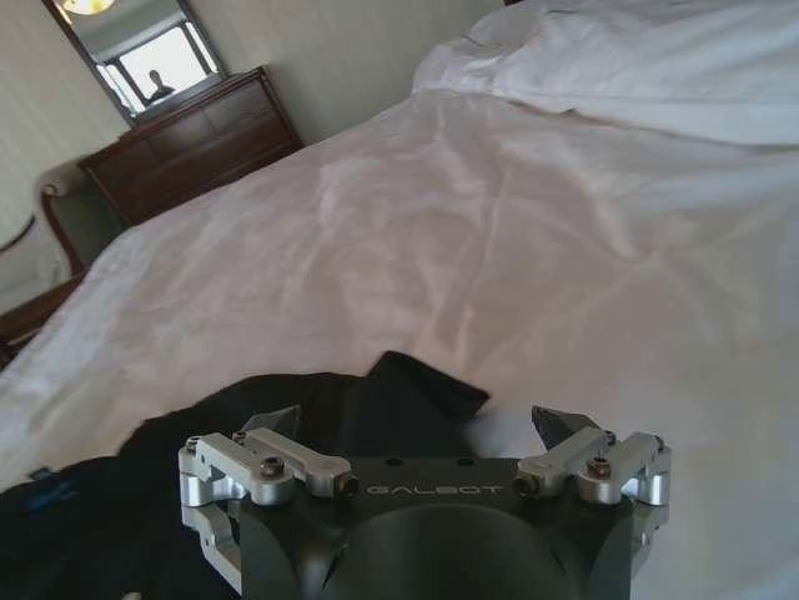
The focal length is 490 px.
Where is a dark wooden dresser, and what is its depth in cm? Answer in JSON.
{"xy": [231, 130], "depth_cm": 277.1}
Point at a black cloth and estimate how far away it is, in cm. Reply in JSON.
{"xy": [93, 530], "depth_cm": 36.6}
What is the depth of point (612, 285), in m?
0.366
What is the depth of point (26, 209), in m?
3.176
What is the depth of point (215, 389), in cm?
48.6
